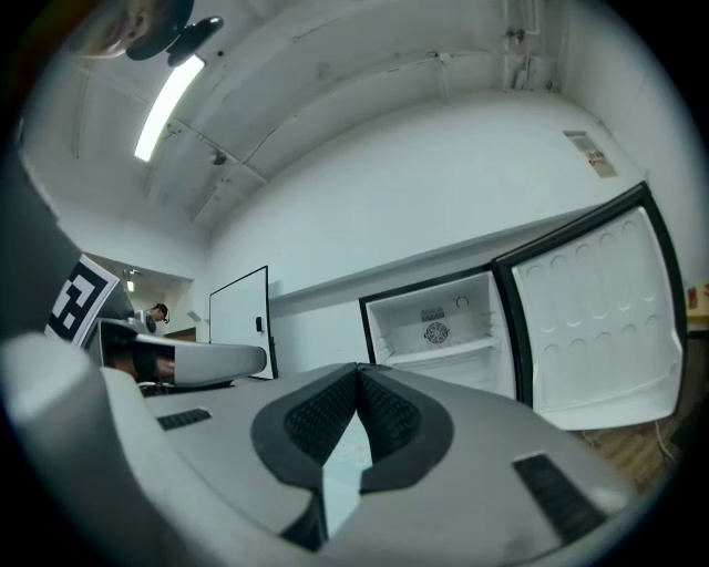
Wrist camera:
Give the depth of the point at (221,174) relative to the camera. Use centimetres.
170.3
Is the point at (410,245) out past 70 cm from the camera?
Yes.
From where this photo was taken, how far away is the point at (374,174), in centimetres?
117.4
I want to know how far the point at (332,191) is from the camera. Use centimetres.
132.6
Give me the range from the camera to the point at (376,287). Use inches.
45.4
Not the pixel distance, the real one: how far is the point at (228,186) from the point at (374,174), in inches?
83.8
